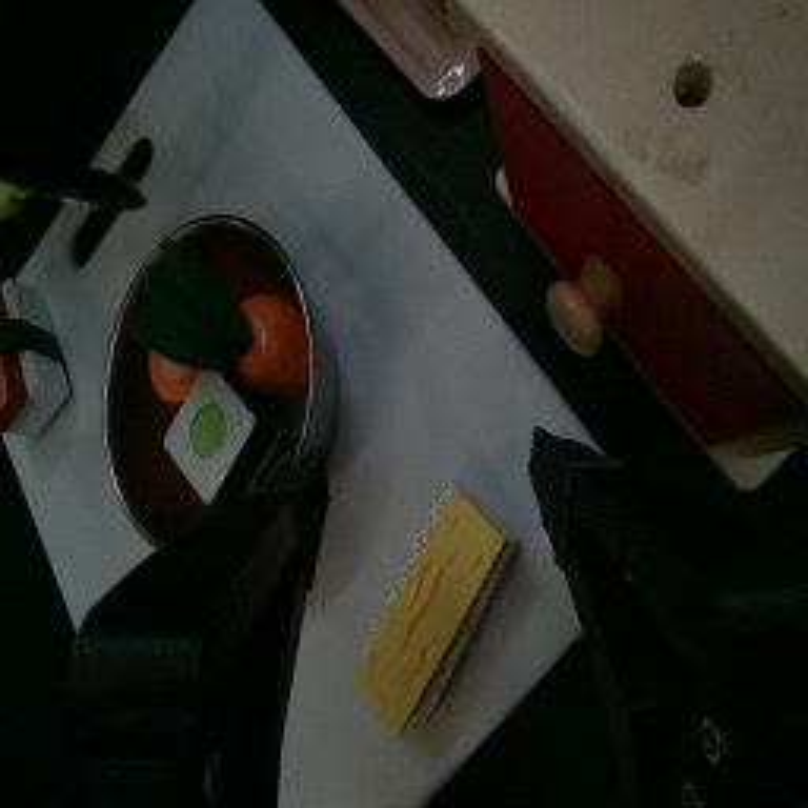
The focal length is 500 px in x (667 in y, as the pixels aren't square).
The distance between the lens and the yellow block near <440, 598> is 8 inches.
